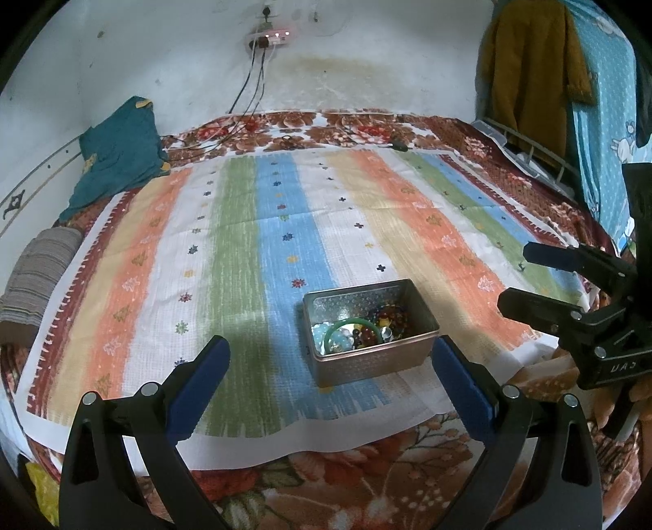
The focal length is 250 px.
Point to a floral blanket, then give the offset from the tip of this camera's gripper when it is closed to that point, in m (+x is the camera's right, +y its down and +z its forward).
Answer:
(326, 481), offset (-0.003, 0.130, 0.012)

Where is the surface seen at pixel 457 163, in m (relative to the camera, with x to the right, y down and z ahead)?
(0.524, -0.436, 0.875)

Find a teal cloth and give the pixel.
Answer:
(118, 155)

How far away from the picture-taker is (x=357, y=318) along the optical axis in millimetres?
333

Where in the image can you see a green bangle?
(353,326)

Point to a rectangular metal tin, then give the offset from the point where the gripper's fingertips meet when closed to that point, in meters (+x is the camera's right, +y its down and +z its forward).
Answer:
(369, 359), offset (0.040, 0.058, 0.114)

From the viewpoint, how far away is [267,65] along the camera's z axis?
778mm

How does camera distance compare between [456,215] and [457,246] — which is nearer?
[457,246]

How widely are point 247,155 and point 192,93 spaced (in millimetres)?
491

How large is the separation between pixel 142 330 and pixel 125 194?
1.936 feet

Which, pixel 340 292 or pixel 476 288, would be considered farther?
pixel 476 288

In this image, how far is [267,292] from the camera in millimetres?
370

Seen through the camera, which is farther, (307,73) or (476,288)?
(307,73)

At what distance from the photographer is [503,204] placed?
0.660m

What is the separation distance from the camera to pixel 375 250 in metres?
0.450

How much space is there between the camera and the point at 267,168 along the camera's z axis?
2.240 feet

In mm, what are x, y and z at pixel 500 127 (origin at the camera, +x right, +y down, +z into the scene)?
(926, -772, 972)

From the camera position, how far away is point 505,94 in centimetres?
79.3

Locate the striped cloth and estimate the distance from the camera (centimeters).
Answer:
(245, 245), 44.3 centimeters

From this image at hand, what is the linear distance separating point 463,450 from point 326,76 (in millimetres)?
1249

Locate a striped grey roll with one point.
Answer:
(37, 277)

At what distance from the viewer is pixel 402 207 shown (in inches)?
22.12

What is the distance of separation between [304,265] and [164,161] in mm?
761
